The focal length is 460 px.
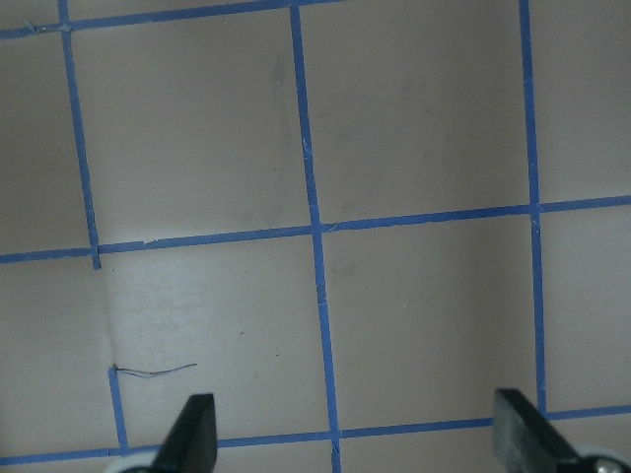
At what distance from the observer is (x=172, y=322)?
1.672ft

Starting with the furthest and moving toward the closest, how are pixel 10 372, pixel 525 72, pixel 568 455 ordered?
1. pixel 10 372
2. pixel 525 72
3. pixel 568 455

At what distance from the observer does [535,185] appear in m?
0.489

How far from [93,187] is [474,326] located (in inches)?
17.47

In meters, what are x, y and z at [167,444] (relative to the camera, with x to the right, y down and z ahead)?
(-0.038, 0.052, 0.115)

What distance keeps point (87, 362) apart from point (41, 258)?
126 mm

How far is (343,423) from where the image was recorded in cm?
52.2

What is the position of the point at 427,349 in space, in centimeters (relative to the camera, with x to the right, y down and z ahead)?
(12.4, 12.5, 51.2)

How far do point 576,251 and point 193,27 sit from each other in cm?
47.2

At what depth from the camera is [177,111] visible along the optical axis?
48.3cm

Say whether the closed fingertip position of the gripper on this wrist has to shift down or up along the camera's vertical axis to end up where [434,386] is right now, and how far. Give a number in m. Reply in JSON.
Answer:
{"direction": "down", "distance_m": 0.111}

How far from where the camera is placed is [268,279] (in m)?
0.504

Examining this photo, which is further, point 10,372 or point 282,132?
point 10,372

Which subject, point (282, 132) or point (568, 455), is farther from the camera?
point (282, 132)

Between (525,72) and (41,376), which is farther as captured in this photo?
(41,376)

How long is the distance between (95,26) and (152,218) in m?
0.206

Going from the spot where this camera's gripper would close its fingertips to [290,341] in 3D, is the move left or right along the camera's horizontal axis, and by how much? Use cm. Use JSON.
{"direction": "left", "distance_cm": 4.2}

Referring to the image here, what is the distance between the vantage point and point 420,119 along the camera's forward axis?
1.581 ft

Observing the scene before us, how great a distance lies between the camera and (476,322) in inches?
19.99

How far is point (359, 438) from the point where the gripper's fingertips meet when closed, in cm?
40.4

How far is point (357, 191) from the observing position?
1.613 feet

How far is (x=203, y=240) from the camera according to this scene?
499mm

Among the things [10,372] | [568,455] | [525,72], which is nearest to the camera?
[568,455]

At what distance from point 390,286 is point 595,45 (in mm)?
328

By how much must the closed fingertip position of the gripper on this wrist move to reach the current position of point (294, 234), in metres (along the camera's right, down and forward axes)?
(-0.037, -0.062, 0.337)

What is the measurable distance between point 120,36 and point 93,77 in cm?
5.1

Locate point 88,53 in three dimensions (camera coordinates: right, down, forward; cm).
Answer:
(-23.9, -19.2, 47.6)
